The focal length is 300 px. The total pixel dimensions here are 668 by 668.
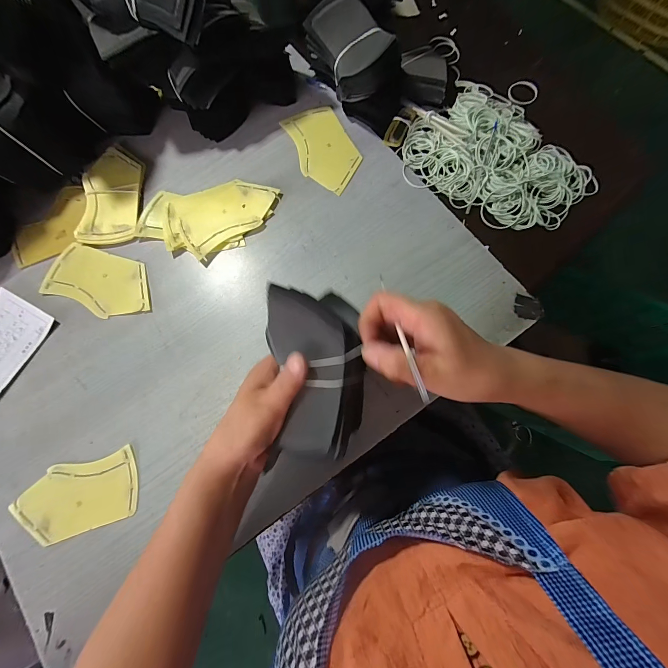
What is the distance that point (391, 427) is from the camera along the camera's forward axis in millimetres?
323

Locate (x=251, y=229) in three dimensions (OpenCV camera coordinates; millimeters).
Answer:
(-108, -136, 394)

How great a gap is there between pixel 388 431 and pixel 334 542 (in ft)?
0.43

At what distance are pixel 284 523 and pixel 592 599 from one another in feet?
1.32

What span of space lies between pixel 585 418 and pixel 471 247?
224 mm

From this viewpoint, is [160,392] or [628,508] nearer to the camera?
[628,508]

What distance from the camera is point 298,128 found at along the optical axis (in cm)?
43.4

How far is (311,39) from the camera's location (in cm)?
39.9

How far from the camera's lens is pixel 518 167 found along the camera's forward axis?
0.40 meters

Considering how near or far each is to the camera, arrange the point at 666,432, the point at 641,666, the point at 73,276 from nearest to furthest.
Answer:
the point at 641,666 < the point at 666,432 < the point at 73,276

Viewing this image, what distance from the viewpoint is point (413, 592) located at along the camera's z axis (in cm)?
20.1

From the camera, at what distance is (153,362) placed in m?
0.36

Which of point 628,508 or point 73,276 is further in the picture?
point 73,276

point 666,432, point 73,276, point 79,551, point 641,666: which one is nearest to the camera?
point 641,666

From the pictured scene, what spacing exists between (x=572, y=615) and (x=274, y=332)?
254 millimetres

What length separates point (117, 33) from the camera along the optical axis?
1.133 feet

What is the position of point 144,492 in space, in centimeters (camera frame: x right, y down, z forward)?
(-20.5, 17.2, 32.6)

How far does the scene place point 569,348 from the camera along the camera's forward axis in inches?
48.74

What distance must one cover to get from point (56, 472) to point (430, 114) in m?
0.63

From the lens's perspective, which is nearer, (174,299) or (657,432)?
(657,432)

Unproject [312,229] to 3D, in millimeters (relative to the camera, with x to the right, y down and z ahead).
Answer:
(-28, -136, 393)

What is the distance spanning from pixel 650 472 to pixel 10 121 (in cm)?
74.6

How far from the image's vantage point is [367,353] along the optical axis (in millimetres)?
236
